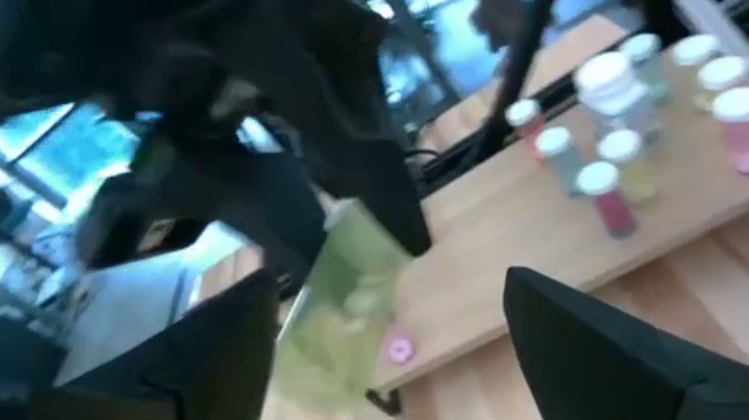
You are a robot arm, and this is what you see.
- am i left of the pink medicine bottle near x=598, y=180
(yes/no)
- yes
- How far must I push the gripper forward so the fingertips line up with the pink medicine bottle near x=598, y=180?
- about 23.7 centimeters
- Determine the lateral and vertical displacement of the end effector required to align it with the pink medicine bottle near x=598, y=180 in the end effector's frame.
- 16.9 centimeters to the right and 4.6 centimeters down
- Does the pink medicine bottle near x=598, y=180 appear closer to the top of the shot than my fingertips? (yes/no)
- yes
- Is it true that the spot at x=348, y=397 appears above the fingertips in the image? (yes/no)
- no
